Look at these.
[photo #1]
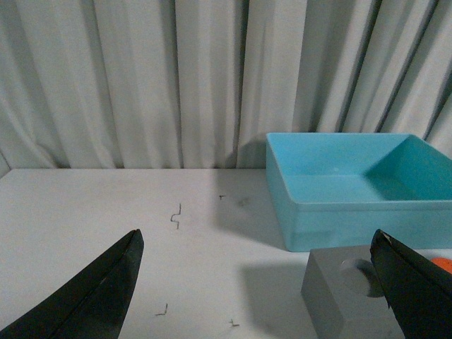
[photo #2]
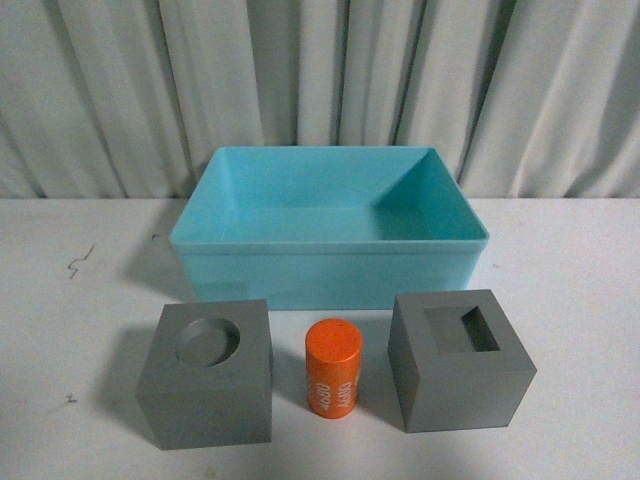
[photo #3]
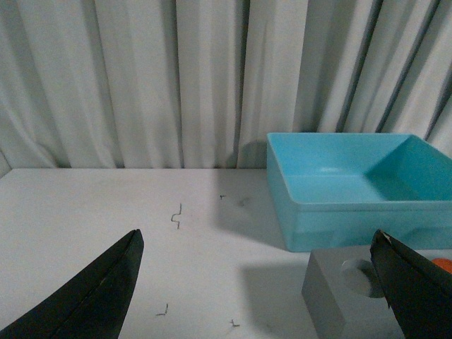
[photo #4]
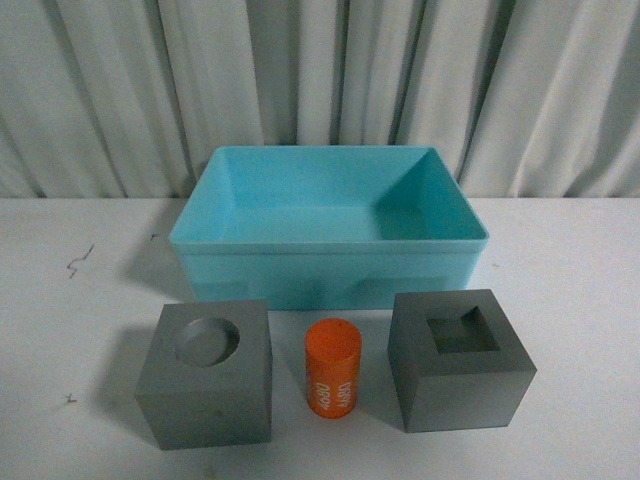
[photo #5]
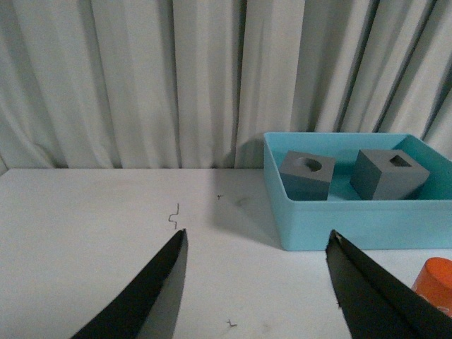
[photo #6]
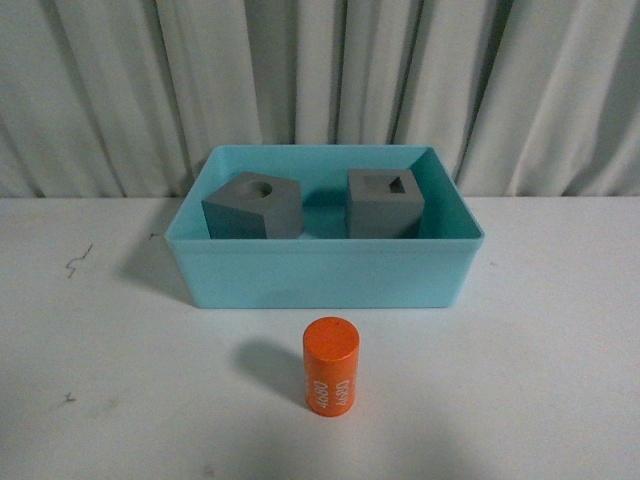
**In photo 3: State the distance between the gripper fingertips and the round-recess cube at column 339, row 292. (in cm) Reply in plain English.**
Around 22.6 centimetres to the round-recess cube at column 339, row 292.

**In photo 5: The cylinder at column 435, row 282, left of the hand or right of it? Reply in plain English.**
My answer: right.

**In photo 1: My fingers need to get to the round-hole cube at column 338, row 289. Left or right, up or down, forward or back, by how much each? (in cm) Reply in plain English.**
The fingertips need to go 10.5 centimetres right, 17.3 centimetres down and 10.9 centimetres forward.

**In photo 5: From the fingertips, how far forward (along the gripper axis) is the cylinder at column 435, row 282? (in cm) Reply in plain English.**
About 12.0 centimetres along the axis.

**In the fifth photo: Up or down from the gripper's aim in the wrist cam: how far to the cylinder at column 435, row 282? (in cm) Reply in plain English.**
It's 17.8 centimetres down.

